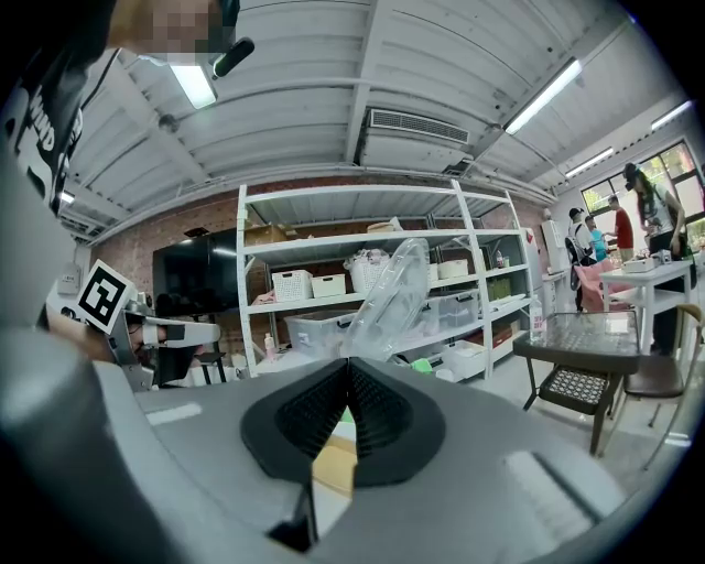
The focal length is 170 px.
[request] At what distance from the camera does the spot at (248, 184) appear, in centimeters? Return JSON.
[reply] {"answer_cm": 173.8}
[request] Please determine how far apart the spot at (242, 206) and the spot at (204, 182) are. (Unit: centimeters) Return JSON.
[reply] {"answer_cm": 137.2}
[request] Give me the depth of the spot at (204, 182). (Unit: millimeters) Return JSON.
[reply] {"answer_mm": 1580}
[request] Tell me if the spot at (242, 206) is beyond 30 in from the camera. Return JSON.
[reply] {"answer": true}
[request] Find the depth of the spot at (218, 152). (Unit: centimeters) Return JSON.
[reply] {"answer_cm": 143.6}
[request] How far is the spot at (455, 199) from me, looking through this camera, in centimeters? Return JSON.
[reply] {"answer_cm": 150.7}
